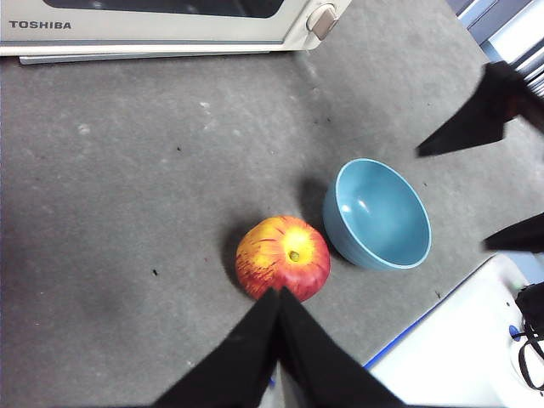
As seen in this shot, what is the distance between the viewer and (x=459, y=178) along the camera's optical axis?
60.8cm

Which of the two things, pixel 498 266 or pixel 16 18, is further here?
pixel 498 266

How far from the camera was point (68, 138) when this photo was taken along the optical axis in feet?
1.054

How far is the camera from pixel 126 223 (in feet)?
1.025

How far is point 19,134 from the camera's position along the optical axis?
0.303 metres

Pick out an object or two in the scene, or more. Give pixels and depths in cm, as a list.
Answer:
- dark red apple [283, 257]: 30.2 cm
- cream oven [170, 29]: 36.4 cm
- blue bowl [378, 213]: 44.8 cm

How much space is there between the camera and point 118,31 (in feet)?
1.101

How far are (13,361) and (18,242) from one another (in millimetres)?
79

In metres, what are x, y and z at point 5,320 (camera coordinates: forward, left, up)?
(0.245, 0.173, -0.074)

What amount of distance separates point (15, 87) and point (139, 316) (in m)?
0.215

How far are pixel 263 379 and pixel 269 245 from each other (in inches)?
8.41

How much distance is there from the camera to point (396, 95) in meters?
0.628

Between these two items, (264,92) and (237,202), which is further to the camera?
(264,92)

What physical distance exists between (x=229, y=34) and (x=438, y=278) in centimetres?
37.1

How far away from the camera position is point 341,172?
389 mm

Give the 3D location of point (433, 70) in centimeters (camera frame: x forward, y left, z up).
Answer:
(74.8, -29.9, 25.9)

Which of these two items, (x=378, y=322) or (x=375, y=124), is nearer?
(x=378, y=322)

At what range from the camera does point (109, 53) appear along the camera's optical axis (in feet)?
1.150
